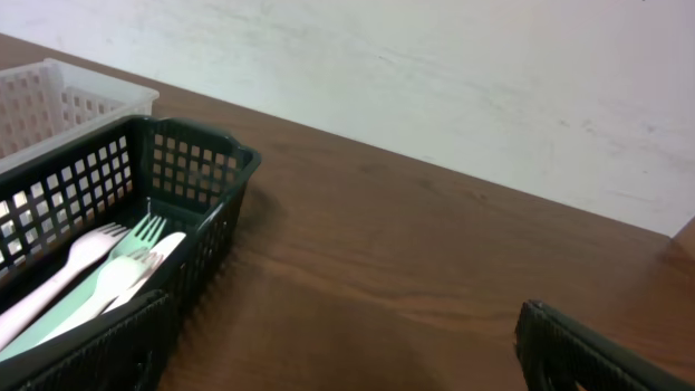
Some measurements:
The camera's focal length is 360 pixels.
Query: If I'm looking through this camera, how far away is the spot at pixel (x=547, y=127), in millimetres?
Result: 555 mm
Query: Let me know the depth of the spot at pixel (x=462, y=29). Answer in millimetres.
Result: 495 mm
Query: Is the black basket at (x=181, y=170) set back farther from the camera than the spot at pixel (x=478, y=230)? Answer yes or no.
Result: no
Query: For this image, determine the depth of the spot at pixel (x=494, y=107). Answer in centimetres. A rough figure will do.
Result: 55 cm
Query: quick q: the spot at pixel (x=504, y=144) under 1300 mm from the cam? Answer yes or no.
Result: yes
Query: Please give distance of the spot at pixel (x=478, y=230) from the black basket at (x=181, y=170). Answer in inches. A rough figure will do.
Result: 14 in
